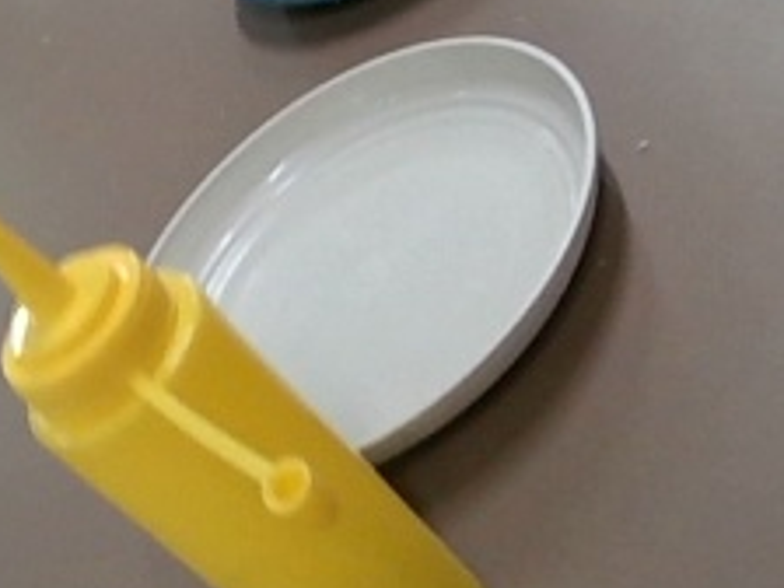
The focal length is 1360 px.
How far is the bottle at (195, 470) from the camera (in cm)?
30.1
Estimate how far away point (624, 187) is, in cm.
44.5
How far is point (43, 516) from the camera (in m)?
0.509
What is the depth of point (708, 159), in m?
0.432
